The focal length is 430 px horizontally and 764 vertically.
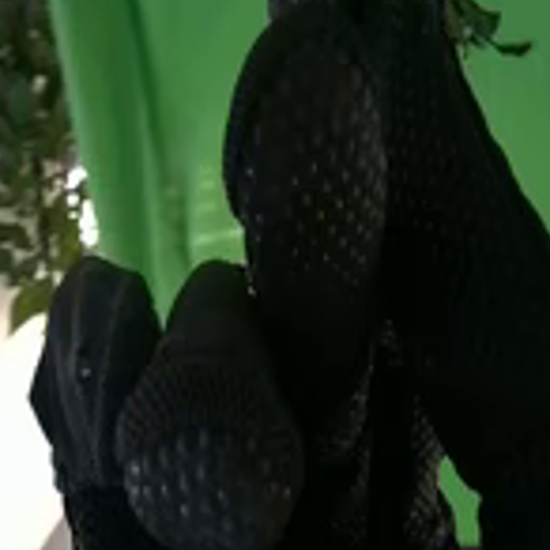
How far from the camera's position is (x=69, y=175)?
2.621m

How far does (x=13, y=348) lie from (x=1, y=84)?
912mm

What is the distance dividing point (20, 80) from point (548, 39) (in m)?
2.511

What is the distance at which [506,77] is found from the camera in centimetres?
107.7

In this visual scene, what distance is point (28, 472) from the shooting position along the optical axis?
2721 mm

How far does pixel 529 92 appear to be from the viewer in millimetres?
1075

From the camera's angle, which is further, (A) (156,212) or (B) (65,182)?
(B) (65,182)

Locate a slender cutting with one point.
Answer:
[487, 28]

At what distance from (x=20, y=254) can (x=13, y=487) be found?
847 millimetres

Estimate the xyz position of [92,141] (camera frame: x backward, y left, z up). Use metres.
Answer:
(-1.239, 0.537, 0.220)

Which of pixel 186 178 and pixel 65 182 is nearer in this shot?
pixel 186 178

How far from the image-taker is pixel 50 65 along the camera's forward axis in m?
2.462

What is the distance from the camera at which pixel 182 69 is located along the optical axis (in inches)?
48.76

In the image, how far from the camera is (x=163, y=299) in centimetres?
135.6

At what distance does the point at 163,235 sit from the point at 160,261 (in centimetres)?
5.0

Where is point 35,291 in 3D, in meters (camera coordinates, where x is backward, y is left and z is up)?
(-2.611, 1.498, -0.060)

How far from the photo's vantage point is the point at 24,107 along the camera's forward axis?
2408 mm
